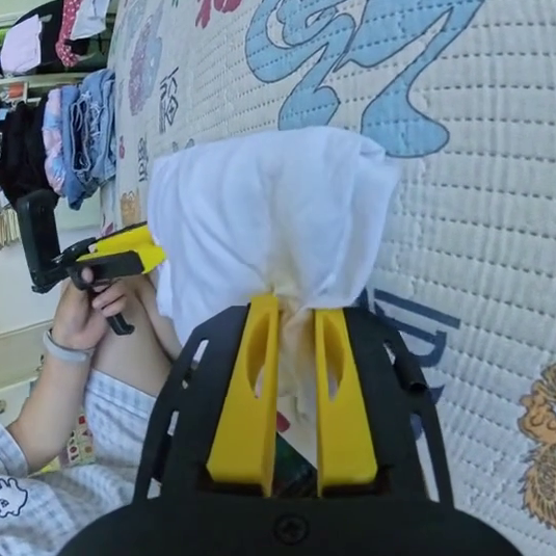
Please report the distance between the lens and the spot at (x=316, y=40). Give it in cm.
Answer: 12.6
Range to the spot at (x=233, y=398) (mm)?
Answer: 74
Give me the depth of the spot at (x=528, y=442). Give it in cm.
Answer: 7.8
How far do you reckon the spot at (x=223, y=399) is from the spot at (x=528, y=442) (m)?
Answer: 0.121
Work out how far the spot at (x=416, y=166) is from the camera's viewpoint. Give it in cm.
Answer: 10.6
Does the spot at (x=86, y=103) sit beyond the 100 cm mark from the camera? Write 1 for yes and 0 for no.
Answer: 0
